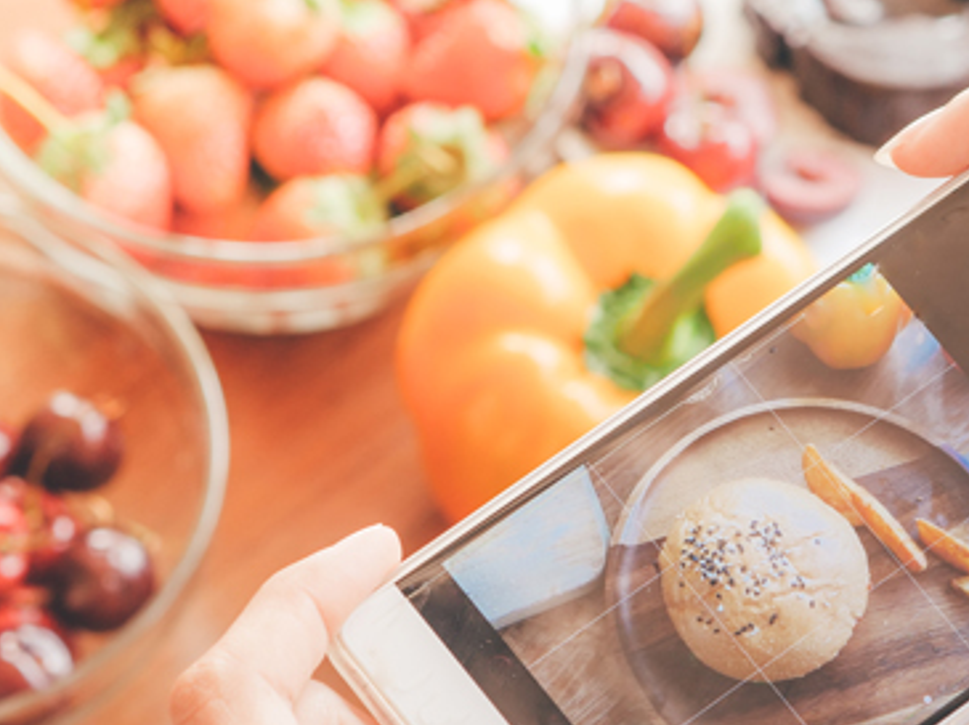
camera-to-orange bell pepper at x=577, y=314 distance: 14.1 inches
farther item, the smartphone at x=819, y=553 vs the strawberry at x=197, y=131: the strawberry
